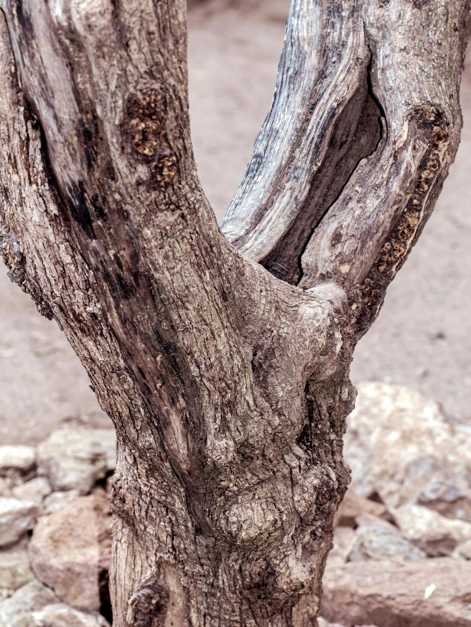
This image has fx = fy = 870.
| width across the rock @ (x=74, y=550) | 14.1 cm |
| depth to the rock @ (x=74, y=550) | 114.6 cm |
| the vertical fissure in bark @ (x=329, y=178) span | 23.4 cm |
